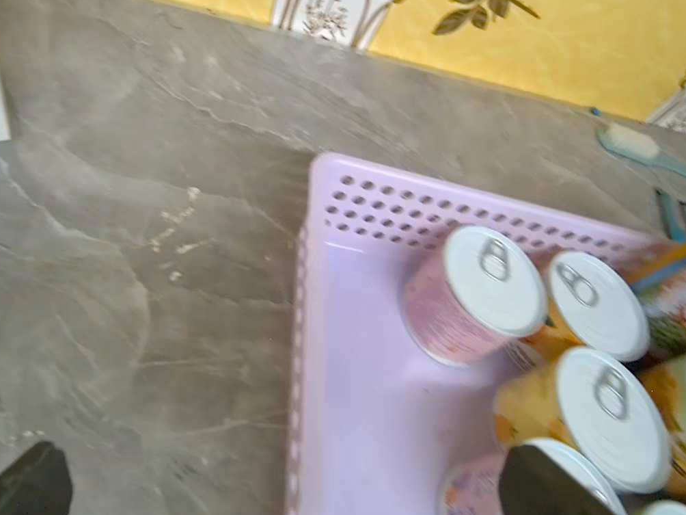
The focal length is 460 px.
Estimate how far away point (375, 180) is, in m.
0.305
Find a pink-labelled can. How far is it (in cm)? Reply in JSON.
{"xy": [472, 297], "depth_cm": 29.1}
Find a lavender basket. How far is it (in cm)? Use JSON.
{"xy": [385, 414], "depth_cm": 29.8}
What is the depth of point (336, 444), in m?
0.279
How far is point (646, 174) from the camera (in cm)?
54.9
